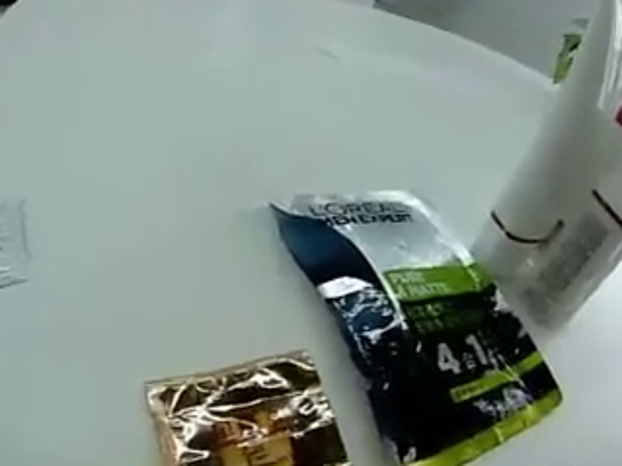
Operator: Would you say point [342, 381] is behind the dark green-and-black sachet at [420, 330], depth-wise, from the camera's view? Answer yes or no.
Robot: No.
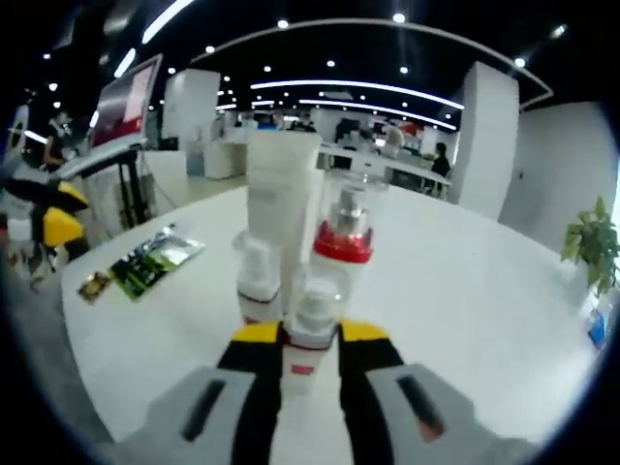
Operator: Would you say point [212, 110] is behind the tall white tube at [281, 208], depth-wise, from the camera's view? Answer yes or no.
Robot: Yes.
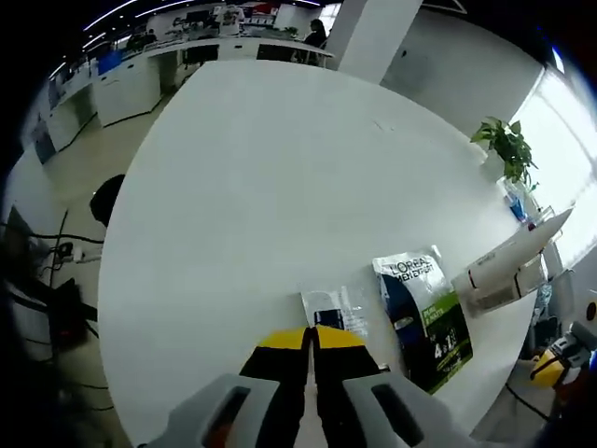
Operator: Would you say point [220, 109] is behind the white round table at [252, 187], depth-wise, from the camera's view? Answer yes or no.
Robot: Yes.
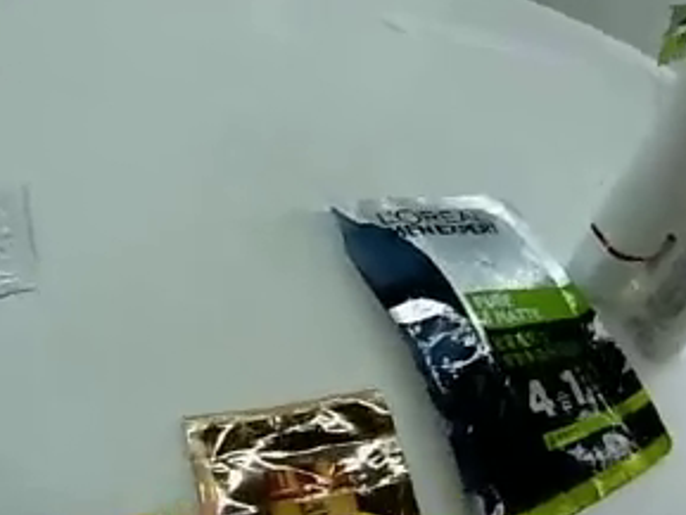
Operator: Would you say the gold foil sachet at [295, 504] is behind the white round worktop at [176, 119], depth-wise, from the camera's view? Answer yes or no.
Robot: No.
